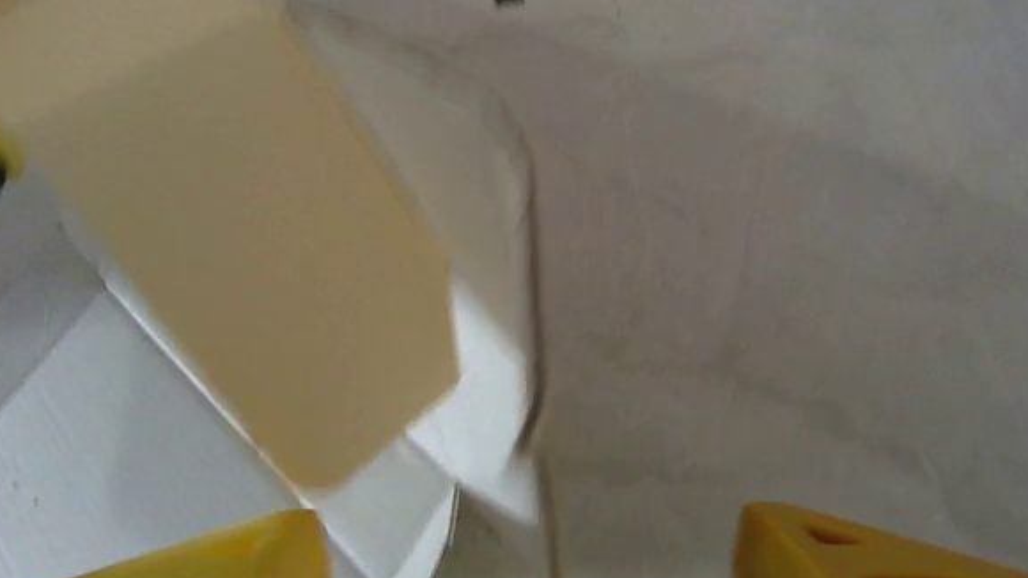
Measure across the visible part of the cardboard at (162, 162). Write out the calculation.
Actual span ≈ 3.5 cm
Opposite edges: (85, 224), (304, 50)
Span in the image = sqrt((304 - 85)^2 + (224 - 50)^2) = 280 px
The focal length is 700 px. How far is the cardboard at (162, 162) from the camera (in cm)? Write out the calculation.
Depth = focal length * actual span / span in the image = 700 * 3.5 / 280 = 8.8 cm
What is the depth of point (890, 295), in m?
0.187
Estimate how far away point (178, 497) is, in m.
0.238
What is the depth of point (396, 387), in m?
0.098
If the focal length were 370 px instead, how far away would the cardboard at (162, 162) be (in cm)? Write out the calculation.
Depth = focal length * actual span / span in the image = 370 * 3.5 / 280 = 4.6 cm
